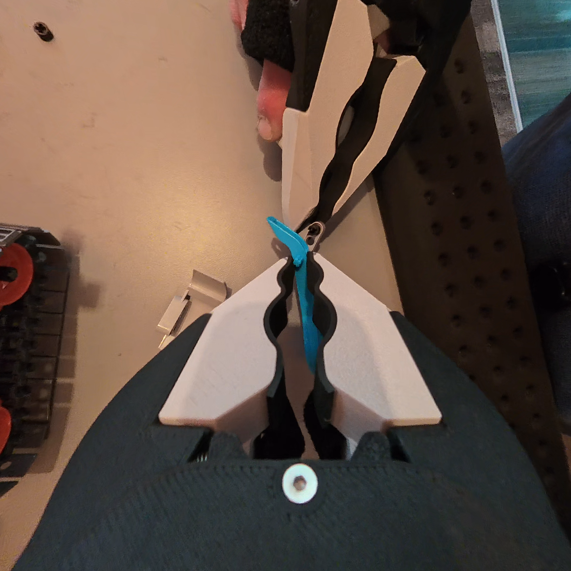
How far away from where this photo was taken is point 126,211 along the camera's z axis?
0.177m

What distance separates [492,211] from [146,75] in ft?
0.801

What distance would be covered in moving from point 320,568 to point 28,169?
0.733ft

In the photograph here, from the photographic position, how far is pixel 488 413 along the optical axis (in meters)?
0.061

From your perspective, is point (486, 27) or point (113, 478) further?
point (486, 27)

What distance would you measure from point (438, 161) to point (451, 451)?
0.628 ft

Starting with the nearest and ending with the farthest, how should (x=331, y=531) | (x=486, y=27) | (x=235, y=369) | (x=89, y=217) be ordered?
1. (x=331, y=531)
2. (x=235, y=369)
3. (x=89, y=217)
4. (x=486, y=27)

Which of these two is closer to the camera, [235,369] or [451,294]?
[235,369]

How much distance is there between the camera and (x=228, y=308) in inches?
3.85

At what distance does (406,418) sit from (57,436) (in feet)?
0.646

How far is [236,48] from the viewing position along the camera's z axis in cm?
18.8

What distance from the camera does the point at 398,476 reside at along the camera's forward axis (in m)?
0.048

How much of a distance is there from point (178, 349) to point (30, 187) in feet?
0.523

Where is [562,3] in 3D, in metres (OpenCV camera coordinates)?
(1.611, -1.633, 1.563)

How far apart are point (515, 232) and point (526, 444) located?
0.502 ft

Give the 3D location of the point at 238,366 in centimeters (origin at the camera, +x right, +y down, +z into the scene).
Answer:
(-1.2, 2.2, 7.6)

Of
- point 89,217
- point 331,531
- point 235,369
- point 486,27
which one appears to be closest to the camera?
point 331,531

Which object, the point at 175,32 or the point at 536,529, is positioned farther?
the point at 175,32

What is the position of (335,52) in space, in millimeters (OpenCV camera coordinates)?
(20, -91, 112)

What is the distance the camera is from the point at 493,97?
1.489 metres

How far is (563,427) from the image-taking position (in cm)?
21.4

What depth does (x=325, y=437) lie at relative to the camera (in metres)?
0.190

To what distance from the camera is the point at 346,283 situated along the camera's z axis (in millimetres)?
109
